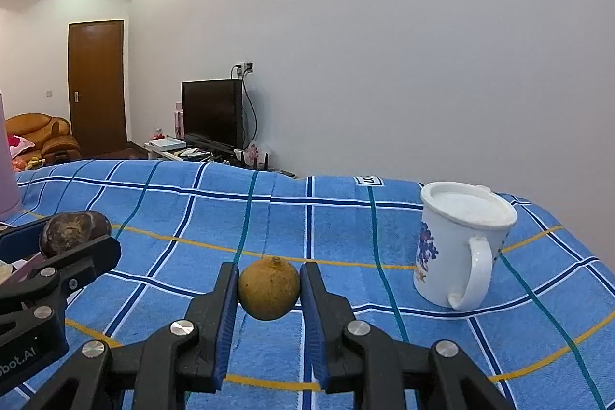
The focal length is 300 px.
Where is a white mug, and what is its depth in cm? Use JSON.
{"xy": [468, 222], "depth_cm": 18.9}
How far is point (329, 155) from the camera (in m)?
1.466
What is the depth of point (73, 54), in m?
3.237
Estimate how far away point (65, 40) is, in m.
3.088
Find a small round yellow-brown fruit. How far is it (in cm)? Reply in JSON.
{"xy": [269, 283], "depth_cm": 10.8}
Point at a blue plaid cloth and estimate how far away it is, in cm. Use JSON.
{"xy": [189, 218], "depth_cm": 36.2}
